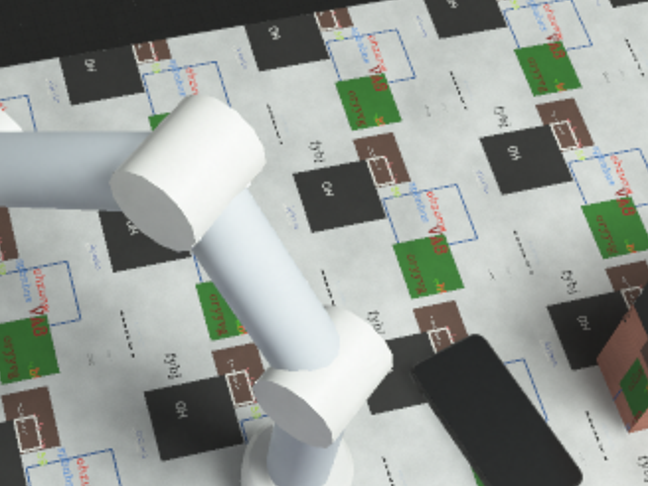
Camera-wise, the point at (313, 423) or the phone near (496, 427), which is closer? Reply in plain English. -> Comparing how far the point at (313, 423) and the phone near (496, 427) are from the camera, the nearer is the point at (313, 423).
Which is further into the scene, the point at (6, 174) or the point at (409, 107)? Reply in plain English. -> Depth comparison of the point at (6, 174) and the point at (409, 107): the farther is the point at (409, 107).
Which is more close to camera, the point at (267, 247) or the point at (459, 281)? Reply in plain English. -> From the camera's viewpoint, the closer of the point at (267, 247) and the point at (459, 281) is the point at (267, 247).
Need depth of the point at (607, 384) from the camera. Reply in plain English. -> From the lens, the point at (607, 384) is about 44.4 inches away.
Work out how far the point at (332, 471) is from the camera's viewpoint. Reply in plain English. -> The camera sees the point at (332, 471) at a depth of 40.6 inches.
